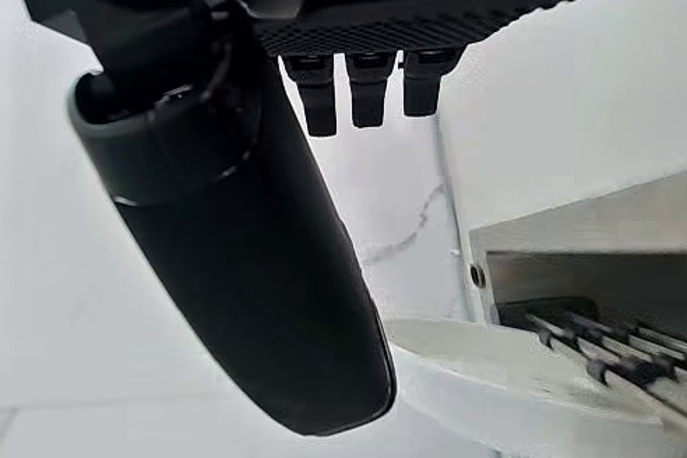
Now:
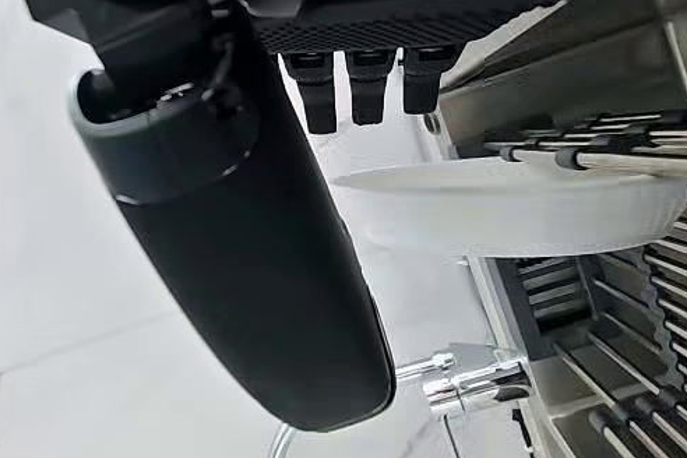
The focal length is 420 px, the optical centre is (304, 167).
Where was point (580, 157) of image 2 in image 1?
[607, 375]
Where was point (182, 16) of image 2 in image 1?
on the gripper
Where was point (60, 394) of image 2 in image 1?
[56, 447]
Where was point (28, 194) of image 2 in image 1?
[92, 244]
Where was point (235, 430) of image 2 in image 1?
out of view
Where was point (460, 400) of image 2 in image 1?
out of view
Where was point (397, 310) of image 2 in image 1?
out of view
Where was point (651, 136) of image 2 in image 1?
[675, 372]
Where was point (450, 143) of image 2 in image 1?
[492, 301]
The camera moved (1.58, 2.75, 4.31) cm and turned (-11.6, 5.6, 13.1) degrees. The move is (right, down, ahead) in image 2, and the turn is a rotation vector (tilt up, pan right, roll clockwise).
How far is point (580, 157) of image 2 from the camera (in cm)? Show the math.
In image 1: (607, 375)
Lens distortion: small
With the camera's turn undone = (607, 375) rotated by (11.6, -5.6, -13.1) degrees = (559, 210)
Disparity in y = 210 - 157 = 53 px
Pixels from centre = 210 - 167 = 43 px
Depth = (focal length * move down - pixels from centre * move ahead) / disparity = (420 * 2.75 - 43 * 4.31) / 53 = (1155 - 185.33) / 53 = 969.67 / 53 = 18.3 cm
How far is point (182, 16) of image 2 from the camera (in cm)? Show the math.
In image 1: it moves with the camera, so can't triangulate
Depth by eye ~ 5.2 cm
